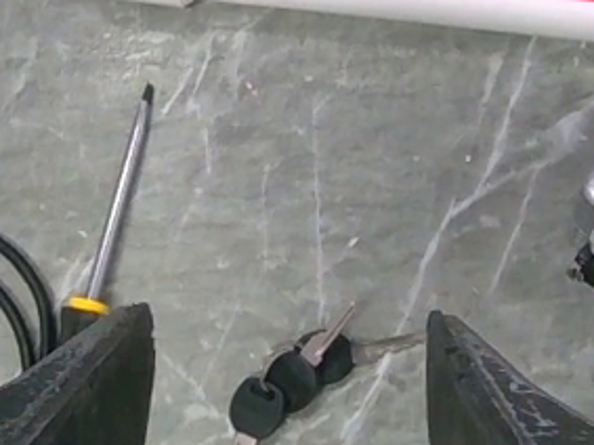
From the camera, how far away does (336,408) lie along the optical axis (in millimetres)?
374

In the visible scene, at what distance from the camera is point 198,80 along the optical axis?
40.4cm

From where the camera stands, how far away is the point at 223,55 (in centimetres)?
40.6

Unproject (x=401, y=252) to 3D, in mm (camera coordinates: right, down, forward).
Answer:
(45, 13, 386)

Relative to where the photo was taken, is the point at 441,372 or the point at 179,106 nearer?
the point at 441,372

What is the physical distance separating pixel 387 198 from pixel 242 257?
0.07 m

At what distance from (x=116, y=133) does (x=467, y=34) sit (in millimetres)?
162

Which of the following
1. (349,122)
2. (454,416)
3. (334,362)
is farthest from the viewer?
(349,122)

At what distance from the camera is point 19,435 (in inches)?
3.63

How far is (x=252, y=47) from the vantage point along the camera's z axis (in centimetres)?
40.7

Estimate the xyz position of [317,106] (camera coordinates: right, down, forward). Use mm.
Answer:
(10, -51, 400)

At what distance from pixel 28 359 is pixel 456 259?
18.2 cm

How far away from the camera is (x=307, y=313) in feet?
1.25

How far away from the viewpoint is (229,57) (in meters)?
0.41

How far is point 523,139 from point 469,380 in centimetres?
30.2

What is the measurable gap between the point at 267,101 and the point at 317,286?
0.09 meters

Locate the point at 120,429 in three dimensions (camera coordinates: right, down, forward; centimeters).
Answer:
(-2.5, 2.9, 12.9)

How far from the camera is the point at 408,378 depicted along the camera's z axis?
1.231 feet

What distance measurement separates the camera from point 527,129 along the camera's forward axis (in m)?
0.40

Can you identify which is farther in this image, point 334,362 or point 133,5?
point 133,5

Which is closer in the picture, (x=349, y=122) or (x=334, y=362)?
(x=334, y=362)

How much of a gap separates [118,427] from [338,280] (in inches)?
10.27

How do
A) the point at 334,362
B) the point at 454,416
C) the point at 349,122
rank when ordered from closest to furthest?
the point at 454,416 → the point at 334,362 → the point at 349,122
